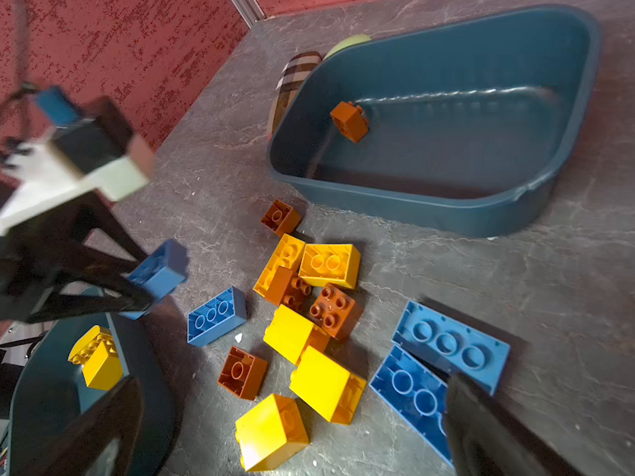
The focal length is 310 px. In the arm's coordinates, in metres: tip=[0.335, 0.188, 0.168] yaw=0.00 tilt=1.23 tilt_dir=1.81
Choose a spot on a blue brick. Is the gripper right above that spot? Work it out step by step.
Blue brick: pixel (160, 273)
Going straight down, the gripper lands at: (416, 441)
Offset right in the picture ≈ -0.132 m
Offset up in the picture ≈ 0.097 m
Picture right, in the arm's axes = (cos(yaw), sin(yaw)) = (cos(0.00), sin(0.00)) = (1.000, 0.000)
Picture up, in the arm's axes = (-sin(yaw), cos(yaw)) = (0.000, 1.000)
Move = offset right * picture right + offset up * picture up = -0.132 * (1.000, 0.000) + 0.097 * (0.000, 1.000) = (-0.132, 0.097) m
New position = tip + move = (0.335, 0.188) + (-0.132, 0.097) = (0.203, 0.285) m
Distance to move = sqrt((-0.132)^2 + 0.097^2) = 0.164 m
Lined up (within 0.02 m)? 0.164 >= 0.02, so no
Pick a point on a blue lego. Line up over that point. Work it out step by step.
Blue lego: pixel (436, 338)
Going straight down, the gripper lands at: (416, 441)
Offset right in the picture ≈ 0.031 m
Offset up in the picture ≈ 0.051 m
Picture right, in the arm's axes = (cos(yaw), sin(yaw)) = (cos(0.00), sin(0.00)) = (1.000, 0.000)
Picture up, in the arm's axes = (-sin(yaw), cos(yaw)) = (0.000, 1.000)
Move = offset right * picture right + offset up * picture up = 0.031 * (1.000, 0.000) + 0.051 * (0.000, 1.000) = (0.031, 0.051) m
New position = tip + move = (0.335, 0.188) + (0.031, 0.051) = (0.366, 0.239) m
Distance to move = sqrt(0.031^2 + 0.051^2) = 0.060 m
Lined up before moving (within 0.02 m)? 0.060 >= 0.02, so no
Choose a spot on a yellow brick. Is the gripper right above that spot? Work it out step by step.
Yellow brick: pixel (328, 388)
Going straight down, the gripper lands at: (416, 441)
Offset right in the picture ≈ -0.042 m
Offset up in the picture ≈ 0.028 m
Picture right, in the arm's axes = (cos(yaw), sin(yaw)) = (cos(0.00), sin(0.00)) = (1.000, 0.000)
Picture up, in the arm's axes = (-sin(yaw), cos(yaw)) = (0.000, 1.000)
Move = offset right * picture right + offset up * picture up = -0.042 * (1.000, 0.000) + 0.028 * (0.000, 1.000) = (-0.042, 0.028) m
New position = tip + move = (0.335, 0.188) + (-0.042, 0.028) = (0.293, 0.216) m
Distance to move = sqrt((-0.042)^2 + 0.028^2) = 0.050 m
Lined up (within 0.02 m)? 0.050 >= 0.02, so no
